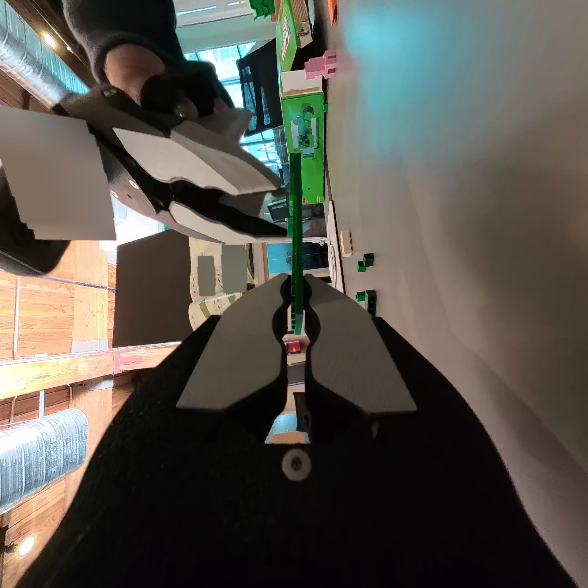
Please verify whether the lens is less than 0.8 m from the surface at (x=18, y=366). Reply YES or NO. NO.
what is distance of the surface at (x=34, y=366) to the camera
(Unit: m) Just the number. 1.888
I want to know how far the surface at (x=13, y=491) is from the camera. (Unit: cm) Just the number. 146.4
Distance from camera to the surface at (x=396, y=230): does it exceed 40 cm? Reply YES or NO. NO.
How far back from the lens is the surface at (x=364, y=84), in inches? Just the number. 7.9
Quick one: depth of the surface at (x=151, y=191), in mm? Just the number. 173
